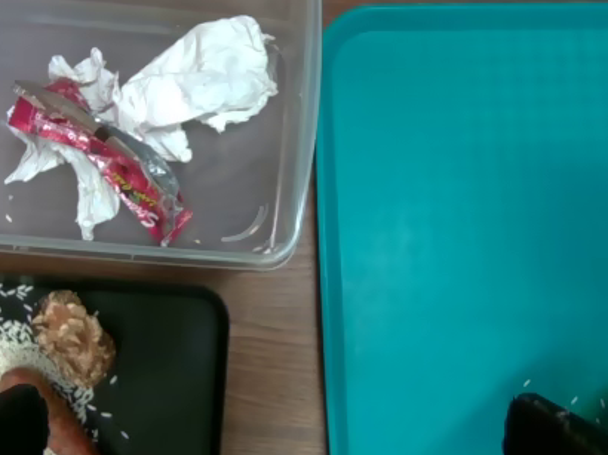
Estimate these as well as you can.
- how much distance between gripper fingers and the black tray at pixel x=172, y=375
(in cm)
If something is missing from the image, reply N/A.
= 26.4
- how far till the fingertips are even with the red-and-white wrapper
(in cm)
If something is missing from the image, reply N/A.
= 24.6
